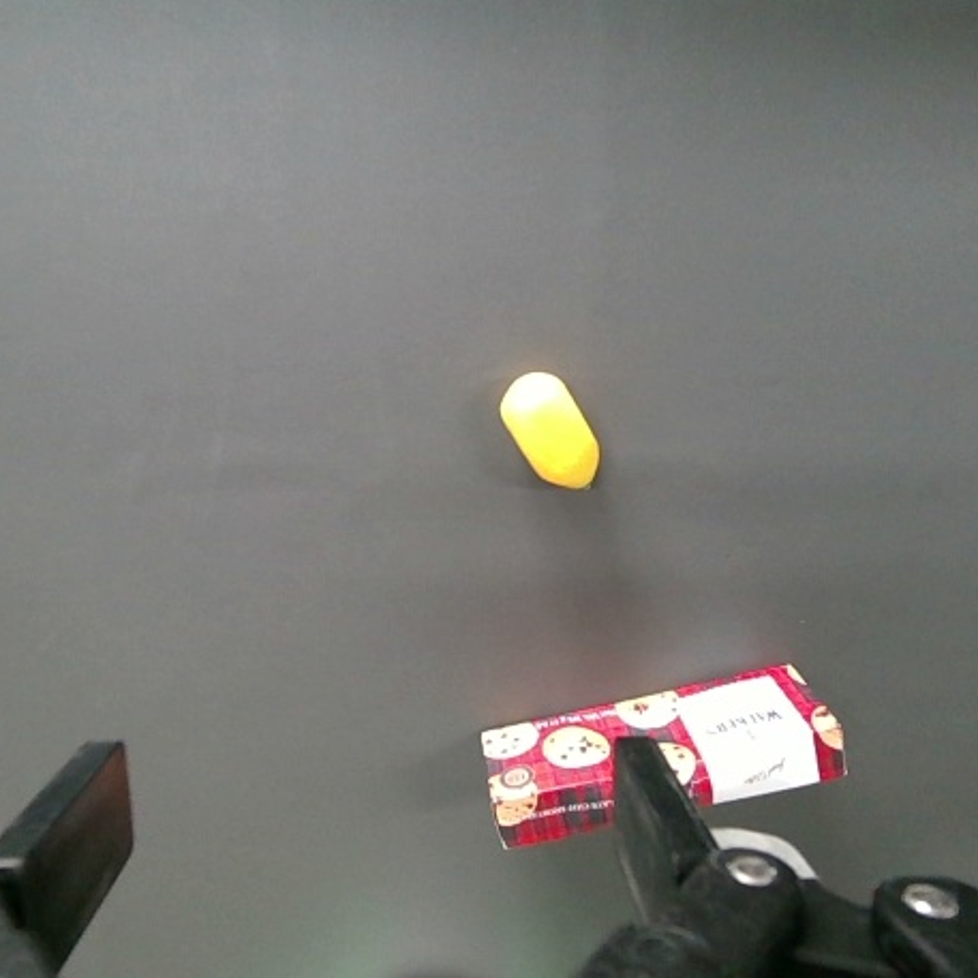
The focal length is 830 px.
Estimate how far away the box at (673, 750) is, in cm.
57.6
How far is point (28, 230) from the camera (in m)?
0.554
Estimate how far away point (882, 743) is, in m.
0.638
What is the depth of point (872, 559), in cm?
60.5
